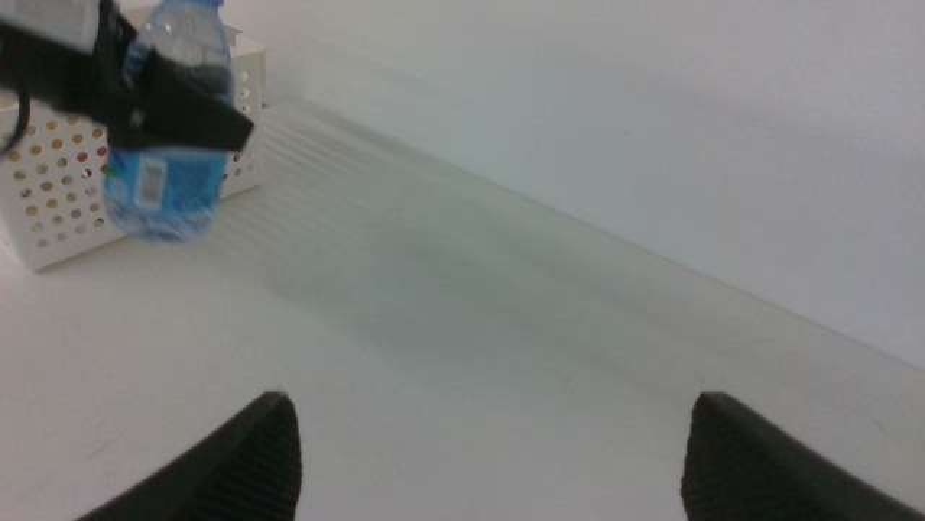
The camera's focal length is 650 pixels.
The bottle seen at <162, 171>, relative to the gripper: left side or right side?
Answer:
Hmm, left.
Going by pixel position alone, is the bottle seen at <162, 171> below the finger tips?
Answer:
No.
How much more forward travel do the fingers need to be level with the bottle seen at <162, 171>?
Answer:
The bottle seen at <162, 171>: 25.7 centimeters.
